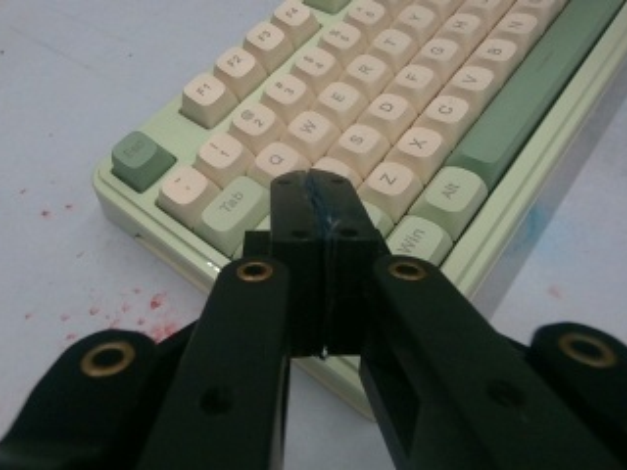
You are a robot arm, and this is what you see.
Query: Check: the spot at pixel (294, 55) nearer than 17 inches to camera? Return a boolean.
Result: true
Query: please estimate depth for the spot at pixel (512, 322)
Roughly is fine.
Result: It's 6 inches away.
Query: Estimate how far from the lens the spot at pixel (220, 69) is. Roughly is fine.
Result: About 7 inches from the camera.
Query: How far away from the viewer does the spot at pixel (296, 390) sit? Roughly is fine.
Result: Somewhere near 6 inches.
